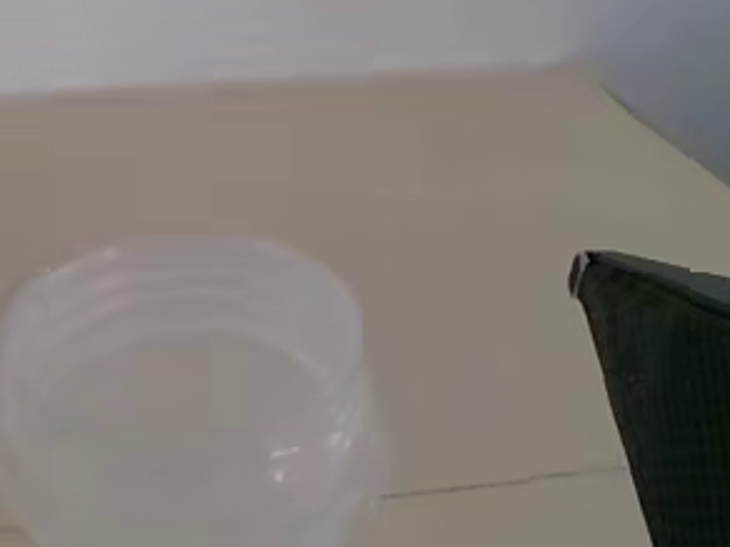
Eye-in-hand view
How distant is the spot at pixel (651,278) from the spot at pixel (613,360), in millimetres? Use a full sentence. The 3D distance between the spot at pixel (613,360) and the spot at pixel (651,278) comes to 11 mm.
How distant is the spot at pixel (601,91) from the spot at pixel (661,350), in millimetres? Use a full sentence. The 3D distance between the spot at pixel (661,350) and the spot at pixel (601,91) comes to 683 mm.
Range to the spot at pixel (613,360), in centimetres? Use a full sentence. Along the camera's viewing axis, the spot at pixel (613,360) is 10.3 cm out.
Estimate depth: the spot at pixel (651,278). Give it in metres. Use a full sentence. The camera sees the spot at pixel (651,278) at a depth of 0.096 m.
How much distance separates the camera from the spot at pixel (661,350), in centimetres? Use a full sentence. The camera sees the spot at pixel (661,350) at a depth of 9.2 cm.
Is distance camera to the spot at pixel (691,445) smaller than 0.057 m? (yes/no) No
